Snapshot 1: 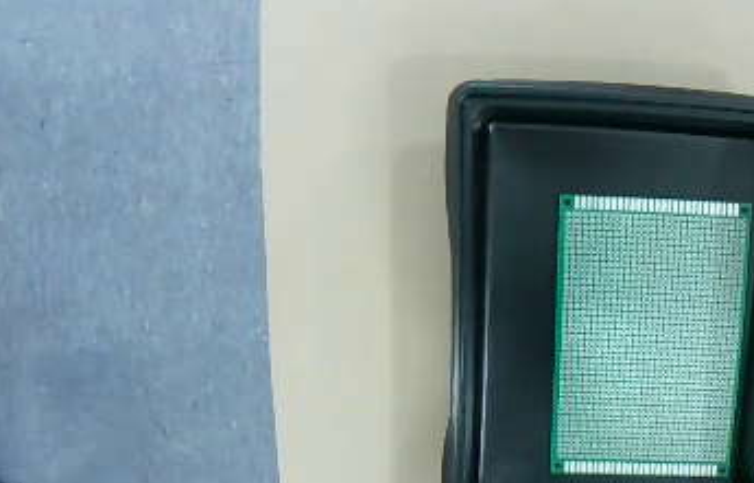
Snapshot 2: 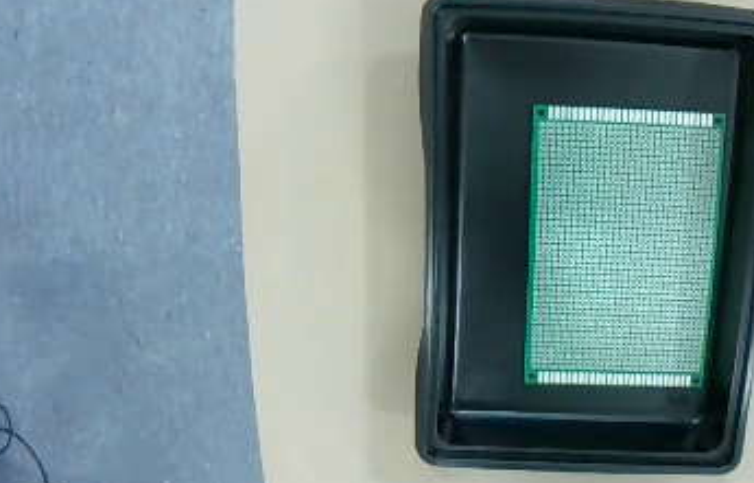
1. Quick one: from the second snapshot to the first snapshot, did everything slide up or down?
down
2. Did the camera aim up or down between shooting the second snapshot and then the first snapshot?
up
